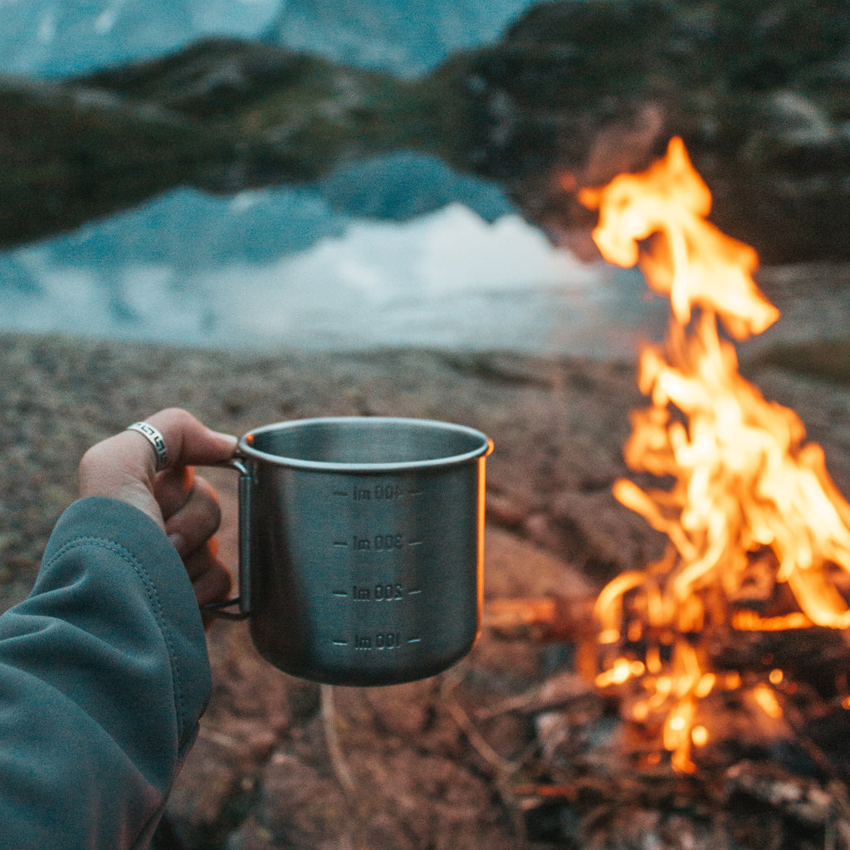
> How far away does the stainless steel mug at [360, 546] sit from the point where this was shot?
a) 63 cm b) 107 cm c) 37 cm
c) 37 cm
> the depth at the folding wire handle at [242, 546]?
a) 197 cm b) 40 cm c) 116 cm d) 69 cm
b) 40 cm
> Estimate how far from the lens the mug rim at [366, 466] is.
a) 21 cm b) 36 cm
b) 36 cm
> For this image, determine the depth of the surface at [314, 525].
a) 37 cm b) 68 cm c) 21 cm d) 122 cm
a) 37 cm
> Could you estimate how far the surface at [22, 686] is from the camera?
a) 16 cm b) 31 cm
b) 31 cm
